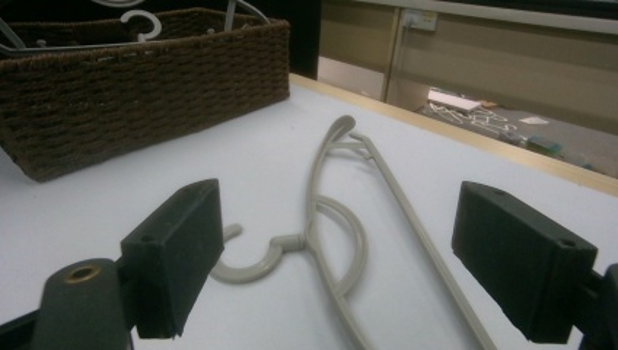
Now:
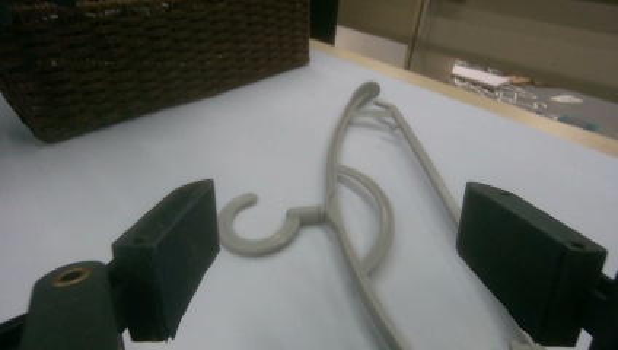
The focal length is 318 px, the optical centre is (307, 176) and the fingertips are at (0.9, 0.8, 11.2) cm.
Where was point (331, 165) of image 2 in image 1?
[310, 195]
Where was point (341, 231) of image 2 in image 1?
[320, 256]
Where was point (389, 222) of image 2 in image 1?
[364, 247]
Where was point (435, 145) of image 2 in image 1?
[405, 173]
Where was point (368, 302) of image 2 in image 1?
[344, 321]
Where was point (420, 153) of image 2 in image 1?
[391, 182]
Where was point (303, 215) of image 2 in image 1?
[285, 243]
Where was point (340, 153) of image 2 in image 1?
[319, 184]
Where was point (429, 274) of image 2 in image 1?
[400, 295]
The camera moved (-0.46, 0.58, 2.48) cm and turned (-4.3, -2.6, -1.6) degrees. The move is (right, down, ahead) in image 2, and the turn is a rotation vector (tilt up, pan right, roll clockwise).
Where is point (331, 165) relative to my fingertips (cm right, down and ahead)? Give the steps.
In image 1: (310, 195)
Lens distortion: small
With the camera's turn undone = (310, 195) rotated by (4.3, 2.6, 1.6) degrees = (324, 171)
Shift in x = 324 - 331 = -7 px, too small to triangulate
Estimated depth ≈ 29.3 cm
Right of the camera = (x - centre x) * depth / focal length = (331 - 307) * 29.3 / 318 = 2.2 cm
Down from the camera = (y - centre y) * depth / focal length = (165 - 176) * 29.3 / 318 = -1.0 cm
From the fingertips = (right, down, depth) - fingertips = (2.2, -1.0, 29.3) - (0.9, 0.8, 11.2) = (1.3, -1.8, 18.1) cm
Is that point where the fingertips would close? no
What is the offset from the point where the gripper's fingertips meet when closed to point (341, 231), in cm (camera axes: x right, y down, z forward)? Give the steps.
In image 1: (320, 256)
Lens distortion: small
With the camera's turn undone = (320, 256) rotated by (4.3, 2.6, 1.6) degrees = (332, 232)
Shift in x = 332 - 341 = -9 px, too small to triangulate
Estimated depth ≈ 22.7 cm
Right of the camera = (x - centre x) * depth / focal length = (341 - 307) * 22.7 / 318 = 2.4 cm
Down from the camera = (y - centre y) * depth / focal length = (231 - 176) * 22.7 / 318 = 3.9 cm
From the fingertips = (right, down, depth) - fingertips = (2.4, 3.9, 22.7) - (0.9, 0.8, 11.2) = (1.5, 3.1, 11.5) cm
Is that point where the fingertips would close? no
